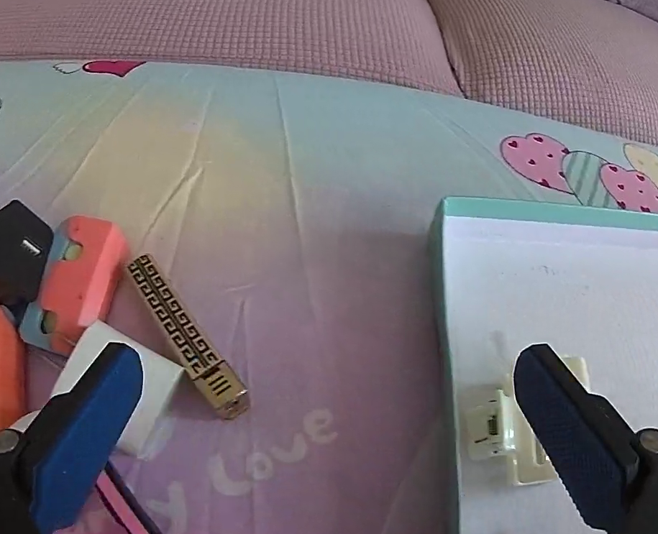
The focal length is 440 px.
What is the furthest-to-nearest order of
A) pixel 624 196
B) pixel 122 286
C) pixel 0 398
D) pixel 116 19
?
1. pixel 116 19
2. pixel 624 196
3. pixel 122 286
4. pixel 0 398

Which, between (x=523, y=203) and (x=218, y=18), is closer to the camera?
(x=523, y=203)

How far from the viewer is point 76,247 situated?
0.187m

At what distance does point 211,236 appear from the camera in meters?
0.218

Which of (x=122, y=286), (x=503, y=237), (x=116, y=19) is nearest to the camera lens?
(x=122, y=286)

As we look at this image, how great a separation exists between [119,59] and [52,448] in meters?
0.355

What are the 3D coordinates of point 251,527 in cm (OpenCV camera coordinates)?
(-3.0, 10.3, 15.0)

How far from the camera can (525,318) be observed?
0.205m

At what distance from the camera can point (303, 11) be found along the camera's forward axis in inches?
14.73

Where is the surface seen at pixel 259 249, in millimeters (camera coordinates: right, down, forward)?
(-35, -9, 217)

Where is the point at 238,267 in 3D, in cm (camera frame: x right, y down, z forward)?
(-4.4, 0.0, 21.1)

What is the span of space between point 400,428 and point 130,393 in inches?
4.50

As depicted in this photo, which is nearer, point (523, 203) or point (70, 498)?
point (70, 498)

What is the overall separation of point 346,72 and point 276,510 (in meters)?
0.329

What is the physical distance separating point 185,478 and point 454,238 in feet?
0.563

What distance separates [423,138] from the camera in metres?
0.273

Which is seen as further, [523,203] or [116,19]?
[116,19]

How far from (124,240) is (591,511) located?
0.210 metres

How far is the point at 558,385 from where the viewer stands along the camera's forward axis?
8.9cm

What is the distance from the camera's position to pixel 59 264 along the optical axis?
7.10 inches

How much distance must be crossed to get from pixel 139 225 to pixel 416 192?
15.4cm

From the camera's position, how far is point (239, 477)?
0.160 m

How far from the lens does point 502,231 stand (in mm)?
221
